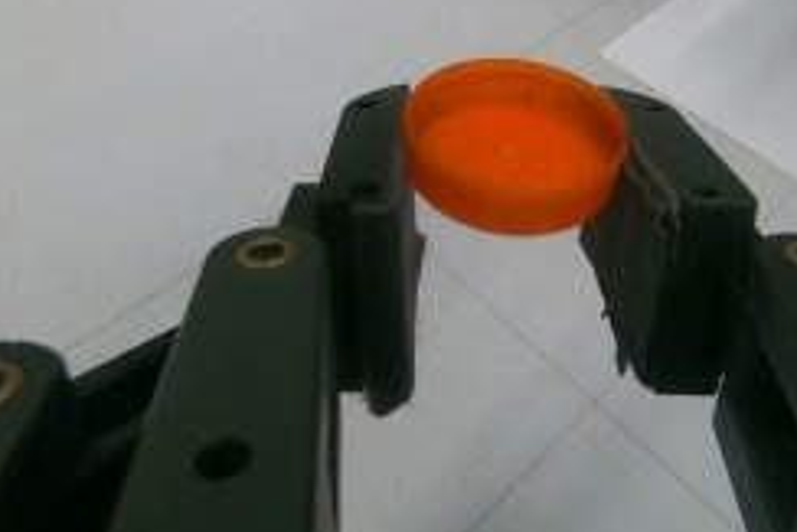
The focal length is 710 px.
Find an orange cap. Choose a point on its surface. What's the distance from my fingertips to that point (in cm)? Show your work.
Where the fingertips would meet: pixel (485, 185), depth ≈ 10.8 cm
Orange cap: pixel (514, 145), depth ≈ 10.6 cm
Ahead = object depth − fingertip depth = 10.6 − 10.8 = -0.2 cm
Right of the fingertips ≈ 0.4 cm
Down from the fingertips ≈ -0.6 cm
Straight-line distance = √(ahead² + right² + down²) = √((-0.2)² + 0.4² + (-0.6)²) = 0.7 cm
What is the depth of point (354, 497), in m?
0.147
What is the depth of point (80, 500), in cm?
6.4
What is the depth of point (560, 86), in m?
0.111
